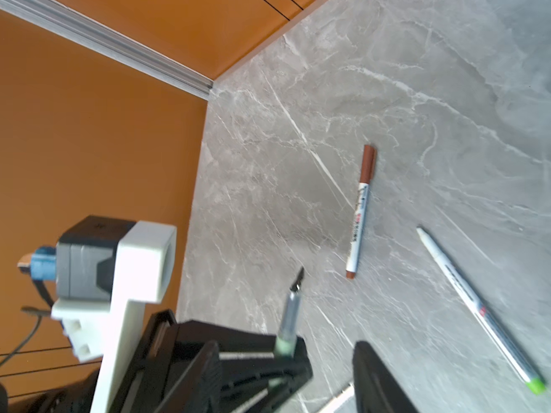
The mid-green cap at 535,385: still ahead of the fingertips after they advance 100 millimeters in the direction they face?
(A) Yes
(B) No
B
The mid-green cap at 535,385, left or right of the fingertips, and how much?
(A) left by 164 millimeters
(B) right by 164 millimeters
B
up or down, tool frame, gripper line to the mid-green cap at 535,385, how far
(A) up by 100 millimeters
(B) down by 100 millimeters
B
